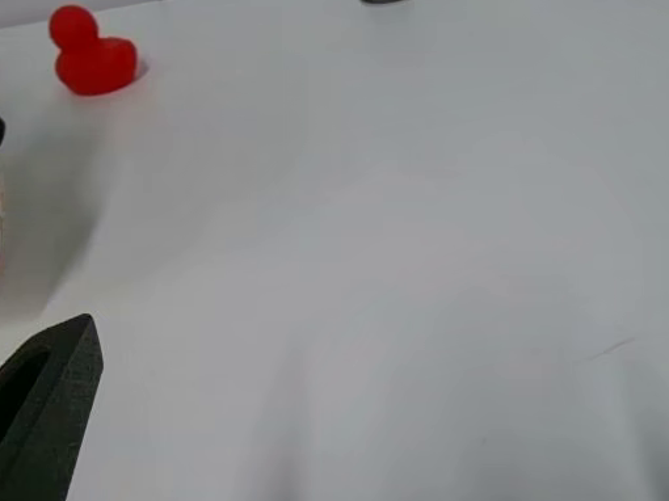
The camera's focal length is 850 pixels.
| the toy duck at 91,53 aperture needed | 0.042 metres. |
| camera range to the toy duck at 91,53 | 0.471 metres. |
